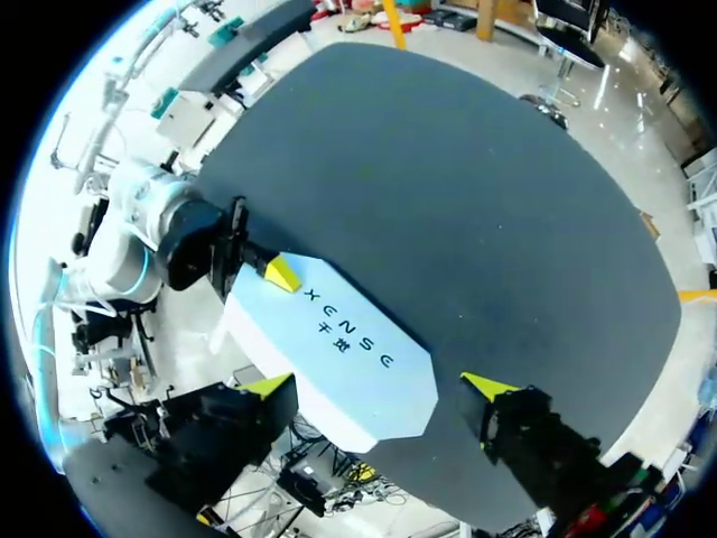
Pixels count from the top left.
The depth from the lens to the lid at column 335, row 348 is 21.9 centimetres.
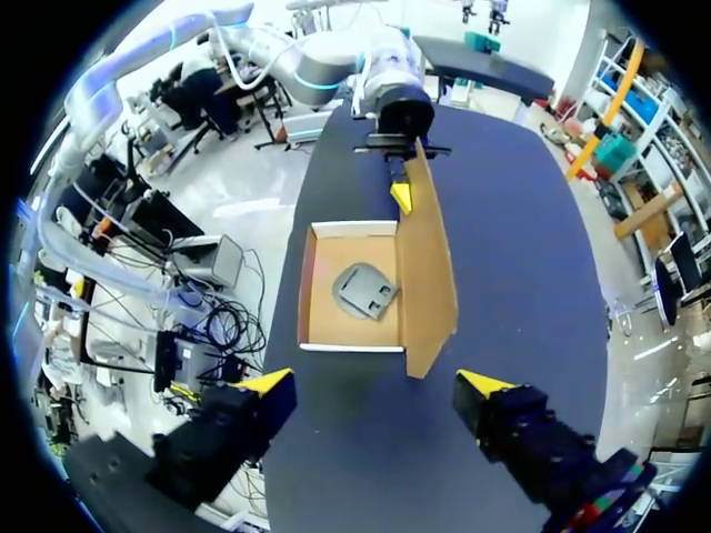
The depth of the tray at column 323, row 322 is 35.2 centimetres.
